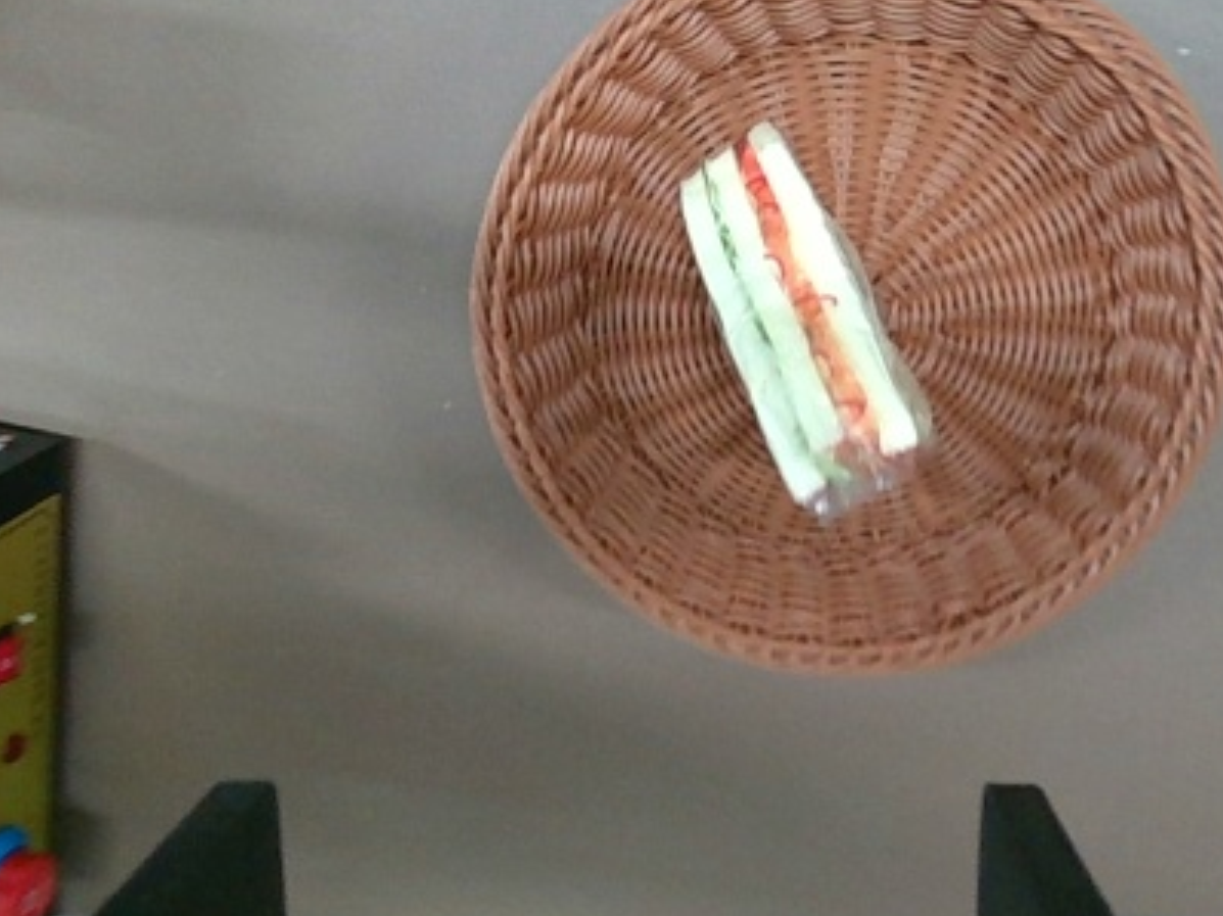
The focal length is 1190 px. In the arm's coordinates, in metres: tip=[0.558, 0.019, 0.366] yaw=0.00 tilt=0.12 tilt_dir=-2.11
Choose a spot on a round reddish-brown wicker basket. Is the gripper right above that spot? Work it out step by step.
Round reddish-brown wicker basket: pixel (565, 405)
Spot straight below the gripper: (735, 366)
Gap right in the image: about -0.076 m
Gap up in the image: about -0.033 m
Image right, in the arm's axes = (cos(yaw), sin(yaw)) = (cos(0.00), sin(0.00)) = (1.000, 0.000)
Image up, in the arm's axes = (-sin(yaw), cos(yaw)) = (0.000, 1.000)
Move = gap right * image right + gap up * image up = -0.076 * (1.000, 0.000) + (-0.033) * (0.000, 1.000) = (-0.076, -0.033) m
New position = tip + move = (0.558, 0.019) + (-0.076, -0.033) = (0.482, -0.014) m
Distance to move = sqrt((-0.076)^2 + (-0.033)^2) = 0.083 m
Lined up (within 0.02 m)? 0.083 >= 0.02, so no
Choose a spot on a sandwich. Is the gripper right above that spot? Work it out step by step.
Sandwich: pixel (804, 320)
Spot straight below the gripper: (735, 366)
Gap right in the image: about 0.024 m
Gap up in the image: about 0.017 m
Image right, in the arm's axes = (cos(yaw), sin(yaw)) = (cos(0.00), sin(0.00)) = (1.000, 0.000)
Image up, in the arm's axes = (-sin(yaw), cos(yaw)) = (0.000, 1.000)
Move = gap right * image right + gap up * image up = 0.024 * (1.000, 0.000) + 0.017 * (0.000, 1.000) = (0.024, 0.017) m
New position = tip + move = (0.558, 0.019) + (0.024, 0.017) = (0.582, 0.036) m
Distance to move = sqrt(0.024^2 + 0.017^2) = 0.029 m
Lined up (within 0.02 m)? 0.029 >= 0.02, so no
